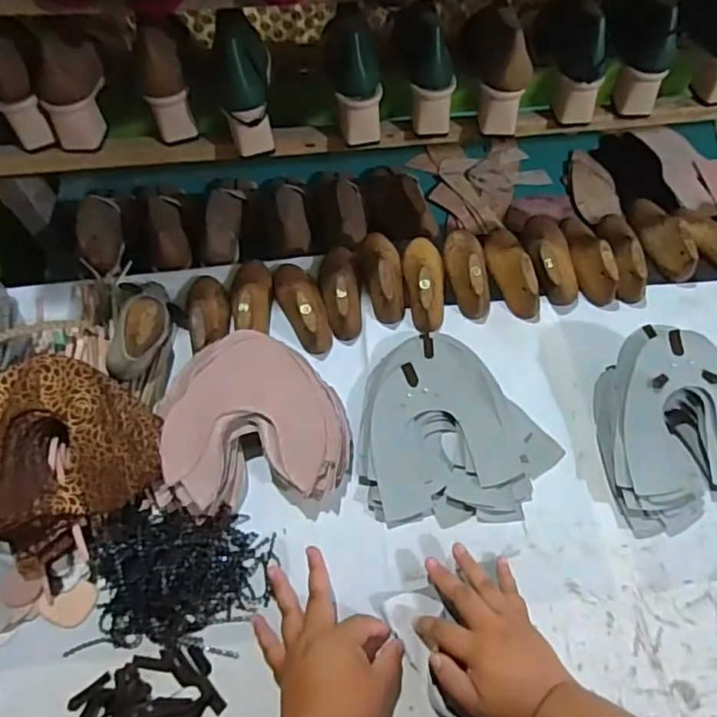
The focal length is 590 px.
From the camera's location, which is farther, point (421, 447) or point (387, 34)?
point (387, 34)

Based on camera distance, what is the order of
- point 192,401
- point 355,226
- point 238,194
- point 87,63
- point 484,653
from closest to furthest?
point 484,653, point 192,401, point 87,63, point 355,226, point 238,194

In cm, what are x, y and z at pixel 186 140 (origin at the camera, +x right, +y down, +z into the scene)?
(-21.8, -27.9, 76.9)

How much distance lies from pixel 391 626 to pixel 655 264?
0.564 metres

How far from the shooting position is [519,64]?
0.690 metres

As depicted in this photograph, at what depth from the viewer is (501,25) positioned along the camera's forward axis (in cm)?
69.3

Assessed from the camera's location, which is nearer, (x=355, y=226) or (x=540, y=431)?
(x=540, y=431)

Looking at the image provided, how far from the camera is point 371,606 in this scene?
583 mm

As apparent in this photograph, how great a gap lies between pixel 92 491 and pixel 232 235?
464mm

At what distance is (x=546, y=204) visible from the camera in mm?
1026

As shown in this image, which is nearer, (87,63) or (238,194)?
(87,63)

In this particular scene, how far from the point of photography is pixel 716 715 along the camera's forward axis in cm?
51.8

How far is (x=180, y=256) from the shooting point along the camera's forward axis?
0.905 m

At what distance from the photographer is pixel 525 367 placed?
2.298ft

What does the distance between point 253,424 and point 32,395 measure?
224mm

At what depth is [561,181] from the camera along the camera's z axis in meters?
1.052

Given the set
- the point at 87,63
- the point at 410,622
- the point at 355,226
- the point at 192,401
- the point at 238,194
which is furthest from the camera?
the point at 238,194

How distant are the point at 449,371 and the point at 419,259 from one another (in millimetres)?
159

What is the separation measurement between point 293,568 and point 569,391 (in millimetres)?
370

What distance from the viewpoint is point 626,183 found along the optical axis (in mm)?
1033

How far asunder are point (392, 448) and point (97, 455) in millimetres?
299

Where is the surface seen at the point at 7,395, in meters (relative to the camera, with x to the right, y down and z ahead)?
(-0.357, 0.038, 0.624)

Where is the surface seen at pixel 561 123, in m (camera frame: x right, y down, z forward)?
(0.266, -0.307, 0.760)
